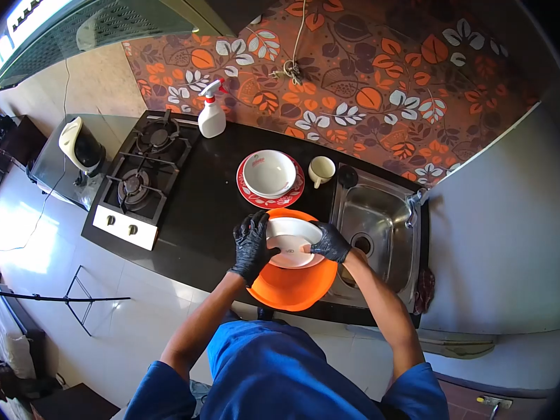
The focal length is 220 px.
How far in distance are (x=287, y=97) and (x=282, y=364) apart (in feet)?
2.347

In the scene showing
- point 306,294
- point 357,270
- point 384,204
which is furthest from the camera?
point 384,204

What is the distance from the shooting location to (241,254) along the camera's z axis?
18.72 inches

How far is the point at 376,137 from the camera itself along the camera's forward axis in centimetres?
68.6

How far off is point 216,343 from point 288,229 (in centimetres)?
35.3

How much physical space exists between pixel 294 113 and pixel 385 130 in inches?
12.74

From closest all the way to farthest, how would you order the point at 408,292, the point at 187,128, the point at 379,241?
the point at 408,292, the point at 187,128, the point at 379,241

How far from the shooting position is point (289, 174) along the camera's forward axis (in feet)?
2.185

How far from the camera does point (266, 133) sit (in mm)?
836

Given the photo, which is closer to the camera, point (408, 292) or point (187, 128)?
point (408, 292)

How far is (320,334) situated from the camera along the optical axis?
1.343m

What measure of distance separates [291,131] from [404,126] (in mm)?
420

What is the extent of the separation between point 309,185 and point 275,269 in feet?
1.136

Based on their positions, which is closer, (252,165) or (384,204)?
(252,165)

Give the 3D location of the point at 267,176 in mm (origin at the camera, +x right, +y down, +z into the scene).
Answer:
(-38, -105, 676)

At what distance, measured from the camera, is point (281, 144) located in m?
0.868

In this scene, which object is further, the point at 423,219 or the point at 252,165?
the point at 423,219

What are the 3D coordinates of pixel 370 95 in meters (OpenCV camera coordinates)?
(0.272, -0.341, 0.536)

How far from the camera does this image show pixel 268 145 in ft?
2.917

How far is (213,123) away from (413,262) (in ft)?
2.939

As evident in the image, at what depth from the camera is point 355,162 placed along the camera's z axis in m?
0.837

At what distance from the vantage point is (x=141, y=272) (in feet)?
4.441

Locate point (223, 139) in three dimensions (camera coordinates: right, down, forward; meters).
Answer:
(-0.228, -0.287, 0.823)
